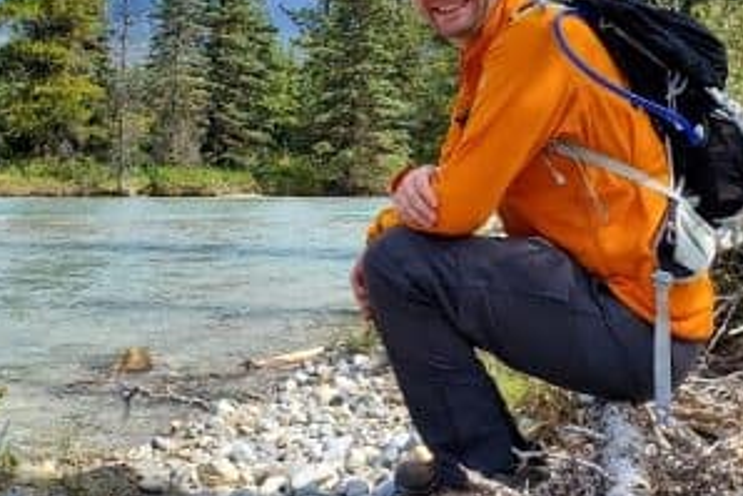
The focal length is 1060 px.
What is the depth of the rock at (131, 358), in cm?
738.1
